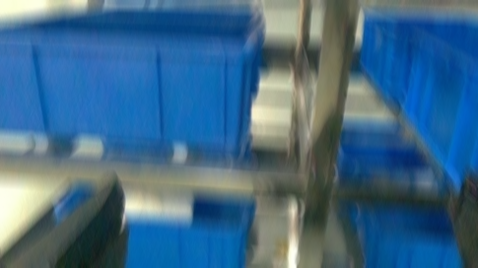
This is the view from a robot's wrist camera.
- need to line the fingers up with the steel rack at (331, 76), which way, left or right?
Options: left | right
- right
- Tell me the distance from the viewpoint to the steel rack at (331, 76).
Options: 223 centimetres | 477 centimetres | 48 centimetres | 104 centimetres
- 48 centimetres
